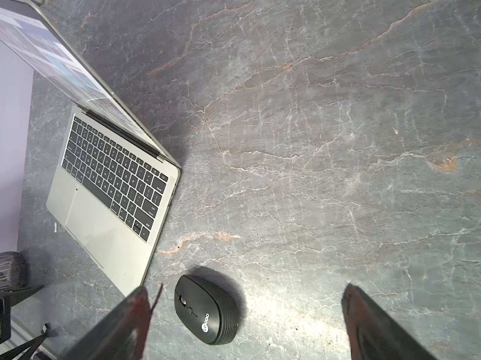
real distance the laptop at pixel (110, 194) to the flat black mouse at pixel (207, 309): 0.252 m
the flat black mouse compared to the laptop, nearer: the flat black mouse
